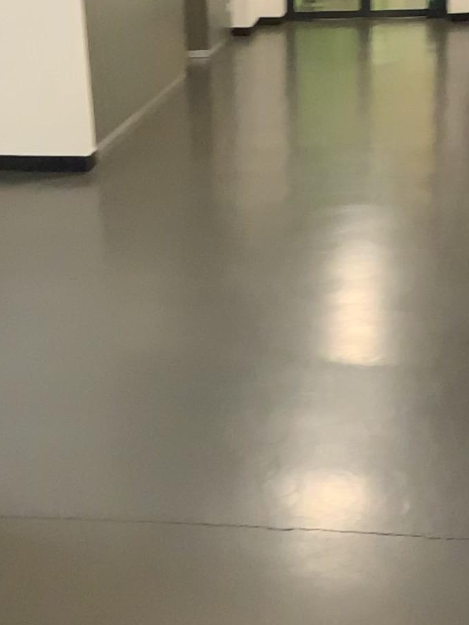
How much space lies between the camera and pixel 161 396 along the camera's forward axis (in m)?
3.47

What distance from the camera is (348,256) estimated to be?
4.68 metres

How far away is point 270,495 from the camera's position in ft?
9.51

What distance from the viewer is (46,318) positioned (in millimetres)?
4145

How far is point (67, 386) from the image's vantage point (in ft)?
11.7

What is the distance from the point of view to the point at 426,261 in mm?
4581

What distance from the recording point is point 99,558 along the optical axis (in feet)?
8.73

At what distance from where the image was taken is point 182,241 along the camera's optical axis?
4974 millimetres

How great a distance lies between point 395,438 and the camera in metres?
3.17

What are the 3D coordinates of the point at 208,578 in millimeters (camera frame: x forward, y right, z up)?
(2572, -60, -612)
